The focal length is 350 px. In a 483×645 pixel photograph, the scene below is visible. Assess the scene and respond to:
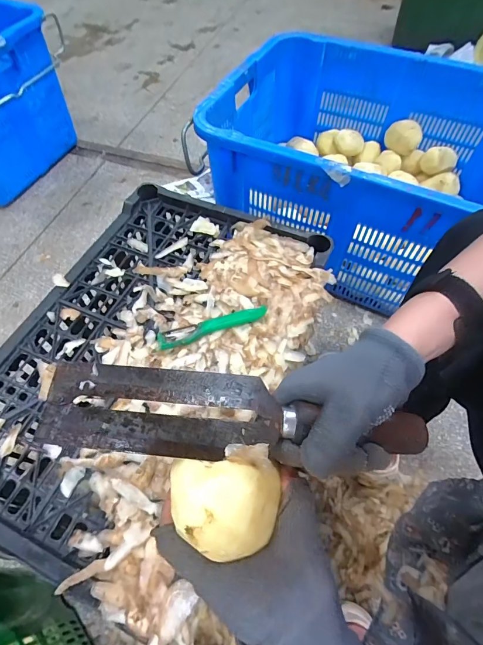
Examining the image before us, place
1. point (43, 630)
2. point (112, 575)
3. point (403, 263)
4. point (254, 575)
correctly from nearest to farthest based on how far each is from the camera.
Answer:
point (254, 575), point (112, 575), point (43, 630), point (403, 263)

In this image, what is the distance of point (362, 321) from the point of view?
82.4cm

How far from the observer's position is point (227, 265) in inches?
21.54

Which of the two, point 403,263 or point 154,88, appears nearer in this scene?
point 403,263

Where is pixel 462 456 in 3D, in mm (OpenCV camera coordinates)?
(423, 257, 673)

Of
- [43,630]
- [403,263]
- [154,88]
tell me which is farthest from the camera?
[154,88]

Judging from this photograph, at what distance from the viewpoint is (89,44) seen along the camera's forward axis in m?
1.507

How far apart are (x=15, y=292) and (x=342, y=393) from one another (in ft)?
3.005

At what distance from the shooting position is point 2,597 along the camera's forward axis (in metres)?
0.404

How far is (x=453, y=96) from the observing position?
0.745 metres

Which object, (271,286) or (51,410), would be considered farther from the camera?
(271,286)

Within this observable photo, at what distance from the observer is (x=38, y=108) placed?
988 millimetres

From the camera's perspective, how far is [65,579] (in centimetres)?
32.7

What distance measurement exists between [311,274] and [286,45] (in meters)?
0.552

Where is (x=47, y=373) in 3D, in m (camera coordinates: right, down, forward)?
(-0.259, 0.068, 0.458)

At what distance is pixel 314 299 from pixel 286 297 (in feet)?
0.141

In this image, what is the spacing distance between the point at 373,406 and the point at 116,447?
0.156m

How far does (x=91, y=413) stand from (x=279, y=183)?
56.3 centimetres

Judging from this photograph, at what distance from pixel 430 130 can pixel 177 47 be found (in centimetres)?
112.0

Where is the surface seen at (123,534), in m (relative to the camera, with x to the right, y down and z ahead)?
(-0.123, 0.221, 0.359)

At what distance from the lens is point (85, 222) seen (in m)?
0.988

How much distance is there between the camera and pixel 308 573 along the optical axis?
19.6cm

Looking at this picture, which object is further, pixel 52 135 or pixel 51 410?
pixel 52 135
